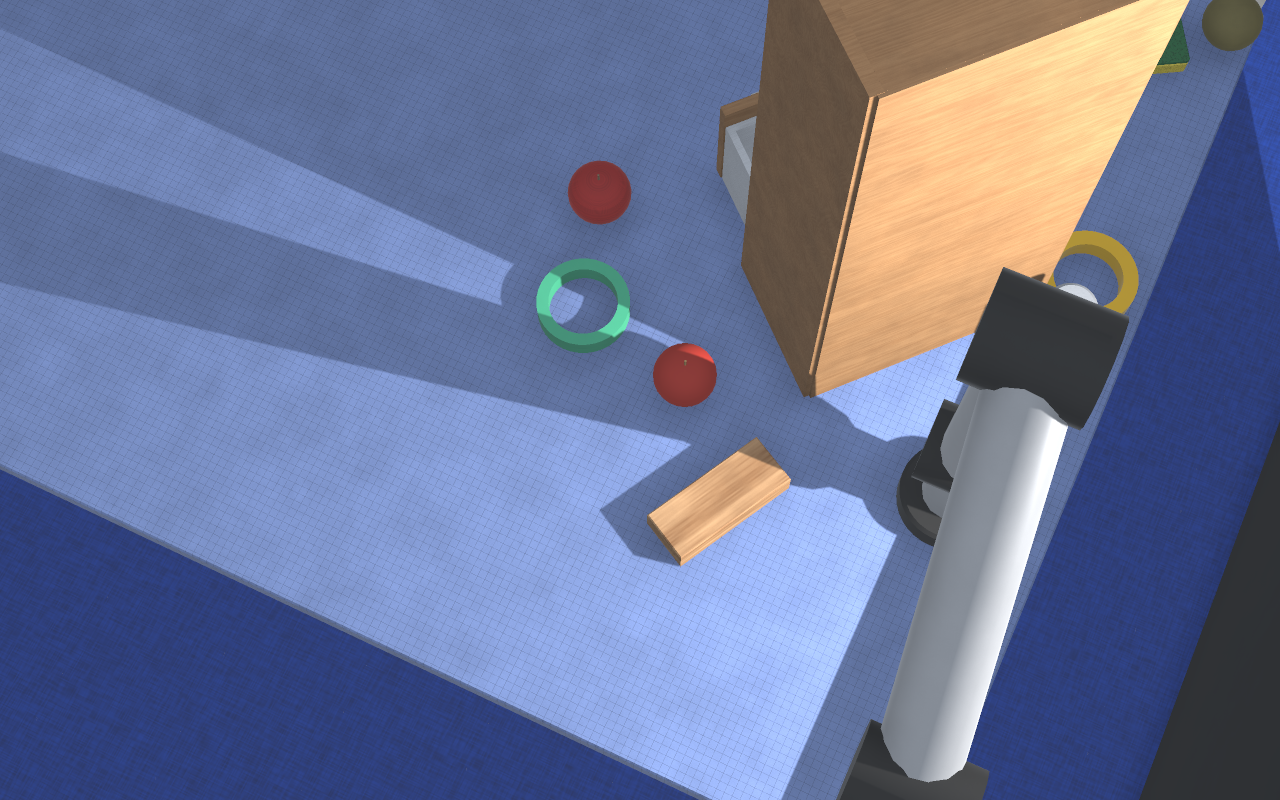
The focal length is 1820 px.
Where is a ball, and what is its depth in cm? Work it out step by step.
Position in the image: (1232, 23)
Endpoints: (1202, 25), (1262, 25)
Size in pixels = 1262 − 1202 = 60 px
Physical size ≈ 6.5 cm
Depth = focal length × physical size / size in pixels = 1820 × 6.5 / 60 = 197.2 cm
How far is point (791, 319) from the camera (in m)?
1.882
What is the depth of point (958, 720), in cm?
126.7
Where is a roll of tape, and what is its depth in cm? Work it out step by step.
Position in the image: (574, 273)
Endpoints: (537, 306), (629, 306)
Size in pixels = 629 − 537 = 92 px
Physical size ≈ 10.0 cm
Depth = focal length × physical size / size in pixels = 1820 × 10.0 / 92 = 197.8 cm
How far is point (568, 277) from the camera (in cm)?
200.6
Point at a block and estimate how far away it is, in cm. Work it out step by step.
Position in the image: (718, 501)
Endpoints: (662, 542), (775, 460)
Size in pixels = √((775 − 662)² + (542 − 460)²) = 140 px
Physical size ≈ 14.8 cm
Depth = focal length × physical size / size in pixels = 1820 × 14.8 / 140 = 192.4 cm
